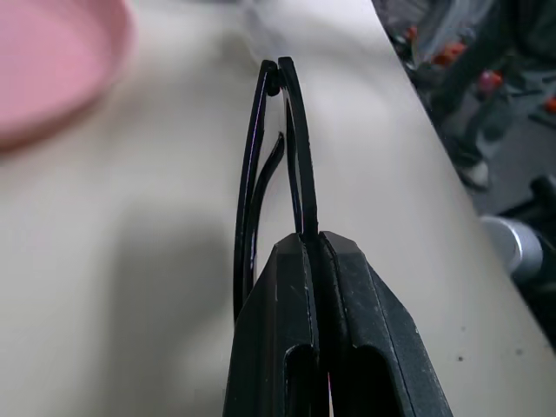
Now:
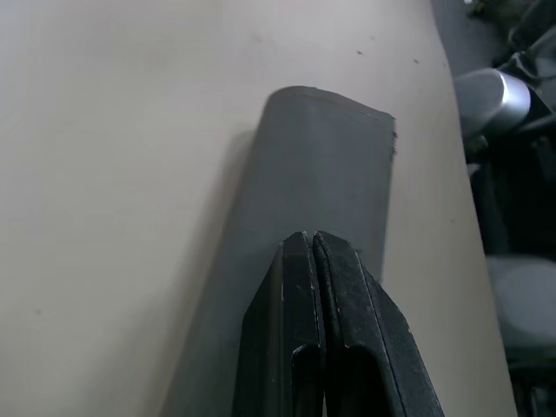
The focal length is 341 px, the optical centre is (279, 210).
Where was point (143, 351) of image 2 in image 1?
out of view
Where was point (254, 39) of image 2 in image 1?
hidden
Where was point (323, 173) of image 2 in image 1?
out of view
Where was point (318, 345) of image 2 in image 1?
on the gripper
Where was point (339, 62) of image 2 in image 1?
[422, 311]
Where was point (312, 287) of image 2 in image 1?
on the gripper
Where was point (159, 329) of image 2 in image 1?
out of view
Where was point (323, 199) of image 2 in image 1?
out of view
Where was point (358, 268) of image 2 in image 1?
on the gripper
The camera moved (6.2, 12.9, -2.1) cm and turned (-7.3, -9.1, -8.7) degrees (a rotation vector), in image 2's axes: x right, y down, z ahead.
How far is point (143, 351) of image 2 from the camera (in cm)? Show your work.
Same point in image 1: out of view, so can't triangulate
Estimated depth ≈ 11.0 cm
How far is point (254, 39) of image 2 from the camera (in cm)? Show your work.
Same point in image 1: hidden, so can't triangulate
Estimated depth ≈ 18.3 cm
